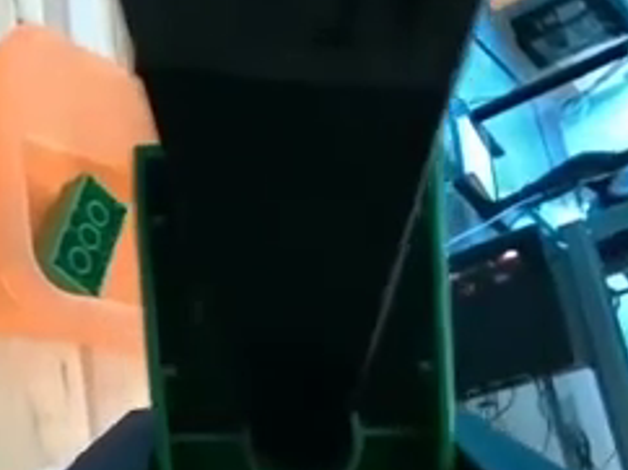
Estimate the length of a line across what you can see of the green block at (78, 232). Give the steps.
Physical size ≈ 3.7 cm
Edge pixels: (45, 221), (114, 245)
Size in the image = √((114 - 45)² + (245 - 221)²) = 73 px
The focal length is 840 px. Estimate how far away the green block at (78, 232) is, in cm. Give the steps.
Distance = focal length · physical size / size in the image = 840 · 3.7 / 73 = 42.6 cm
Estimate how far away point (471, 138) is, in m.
3.776
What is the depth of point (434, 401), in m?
0.087
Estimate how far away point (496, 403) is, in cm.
306.1
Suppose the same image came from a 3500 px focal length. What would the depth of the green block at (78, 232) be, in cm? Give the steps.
Distance = focal length · physical size / size in the image = 3500 · 3.7 / 73 = 177.4 cm
